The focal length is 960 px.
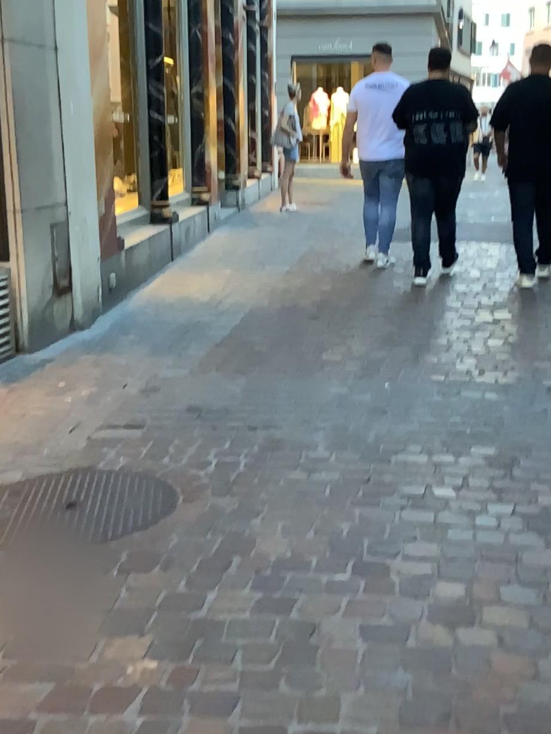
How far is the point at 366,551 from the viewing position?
2.78 meters

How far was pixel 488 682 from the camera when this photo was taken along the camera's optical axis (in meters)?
2.14

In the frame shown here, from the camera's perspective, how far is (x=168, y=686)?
216cm

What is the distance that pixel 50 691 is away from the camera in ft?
7.14

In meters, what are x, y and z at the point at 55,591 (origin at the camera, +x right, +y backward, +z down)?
(-0.59, -2.64, 0.60)

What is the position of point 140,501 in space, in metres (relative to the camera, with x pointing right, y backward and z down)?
(-0.44, -3.24, 0.45)

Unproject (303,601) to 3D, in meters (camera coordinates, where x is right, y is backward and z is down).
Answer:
(0.07, -2.51, 0.61)

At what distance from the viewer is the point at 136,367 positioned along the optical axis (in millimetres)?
4897

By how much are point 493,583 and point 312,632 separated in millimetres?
539

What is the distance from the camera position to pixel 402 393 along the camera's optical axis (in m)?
4.31

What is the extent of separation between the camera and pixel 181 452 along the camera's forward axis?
12.1ft

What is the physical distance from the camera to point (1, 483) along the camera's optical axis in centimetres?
346

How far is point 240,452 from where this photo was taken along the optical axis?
3654mm
